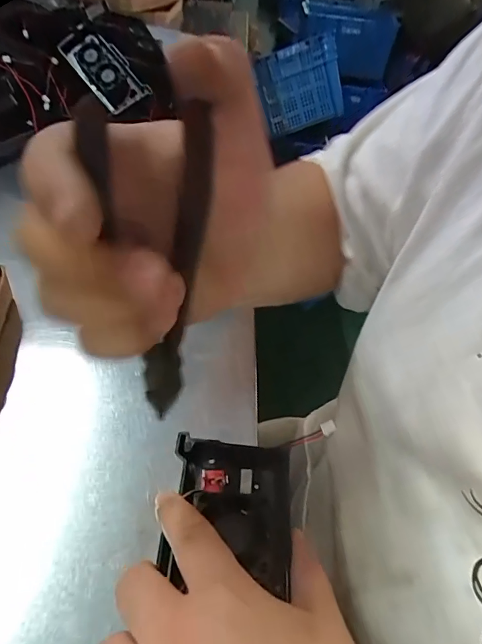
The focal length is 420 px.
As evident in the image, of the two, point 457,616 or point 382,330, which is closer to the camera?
point 457,616

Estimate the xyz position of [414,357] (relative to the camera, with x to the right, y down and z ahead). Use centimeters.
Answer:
(10.0, 2.1, 24.4)

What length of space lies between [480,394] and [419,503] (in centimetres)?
7.8

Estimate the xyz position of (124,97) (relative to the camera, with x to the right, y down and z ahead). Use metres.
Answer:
(-0.175, -0.338, 0.637)

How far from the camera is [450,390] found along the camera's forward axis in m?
0.216

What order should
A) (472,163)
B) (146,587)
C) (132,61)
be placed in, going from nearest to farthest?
1. (146,587)
2. (472,163)
3. (132,61)

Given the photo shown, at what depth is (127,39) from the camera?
2.108 feet

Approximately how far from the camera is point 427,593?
21.4 cm

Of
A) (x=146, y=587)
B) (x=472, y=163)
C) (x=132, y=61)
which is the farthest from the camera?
(x=132, y=61)

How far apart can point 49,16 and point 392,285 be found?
2.395ft

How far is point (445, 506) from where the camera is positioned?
221mm

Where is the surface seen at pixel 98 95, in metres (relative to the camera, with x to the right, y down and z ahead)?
(-0.218, -0.345, 0.646)

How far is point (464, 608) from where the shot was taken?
195 mm

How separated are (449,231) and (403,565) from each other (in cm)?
18.5

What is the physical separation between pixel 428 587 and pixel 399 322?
14.3 centimetres

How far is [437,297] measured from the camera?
23.6 cm

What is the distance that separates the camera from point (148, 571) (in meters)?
0.192

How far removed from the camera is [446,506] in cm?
22.1

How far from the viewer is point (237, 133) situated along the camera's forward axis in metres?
0.155

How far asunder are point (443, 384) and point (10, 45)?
2.480 feet

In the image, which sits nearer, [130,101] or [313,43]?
[130,101]

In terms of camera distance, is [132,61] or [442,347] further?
[132,61]

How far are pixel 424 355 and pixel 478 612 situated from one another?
120 millimetres
